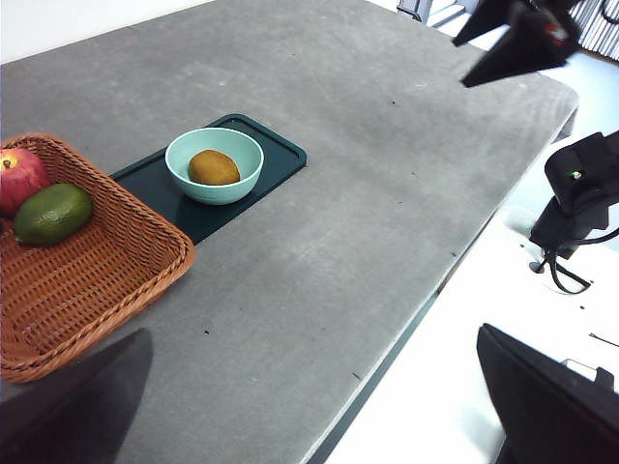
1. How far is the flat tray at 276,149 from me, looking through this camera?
Its depth is about 66.8 centimeters.
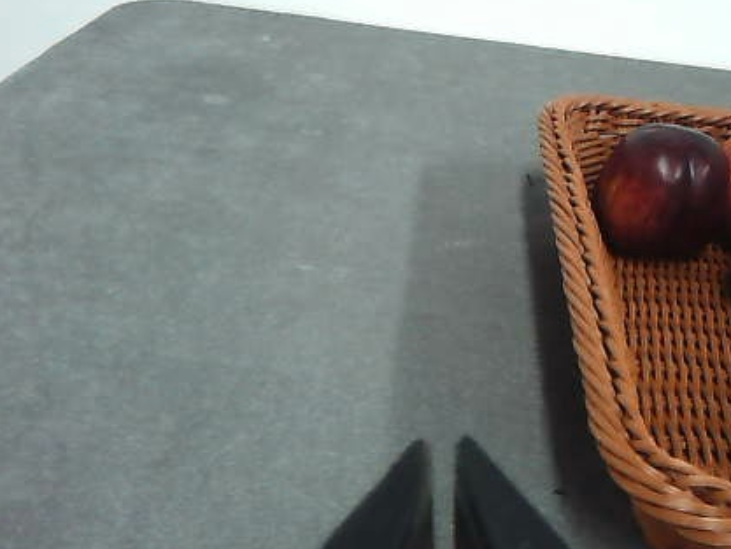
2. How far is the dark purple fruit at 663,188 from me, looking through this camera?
Its depth is about 35.4 centimeters.
